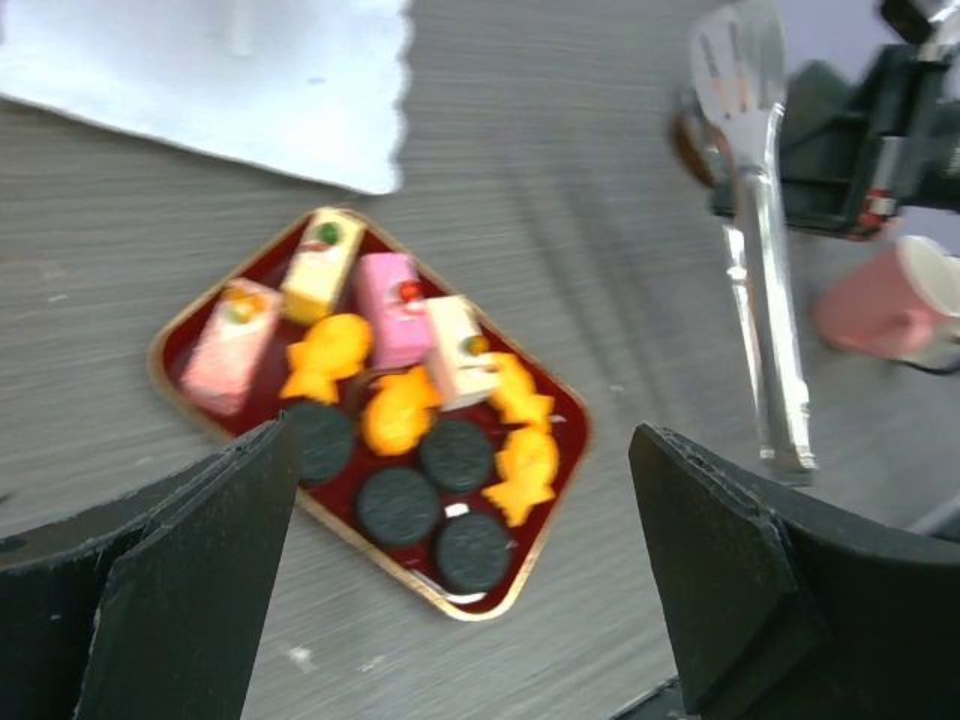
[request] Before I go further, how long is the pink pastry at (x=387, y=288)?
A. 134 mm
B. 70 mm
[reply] B
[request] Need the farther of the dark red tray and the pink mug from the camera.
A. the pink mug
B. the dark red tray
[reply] A
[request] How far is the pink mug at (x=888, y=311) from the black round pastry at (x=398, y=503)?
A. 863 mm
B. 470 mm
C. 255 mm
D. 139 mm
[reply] B
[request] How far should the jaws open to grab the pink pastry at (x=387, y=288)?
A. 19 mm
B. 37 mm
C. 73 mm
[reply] B
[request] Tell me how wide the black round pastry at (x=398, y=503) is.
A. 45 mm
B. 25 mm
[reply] A
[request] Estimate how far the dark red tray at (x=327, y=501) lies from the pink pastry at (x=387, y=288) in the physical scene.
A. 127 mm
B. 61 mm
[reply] A
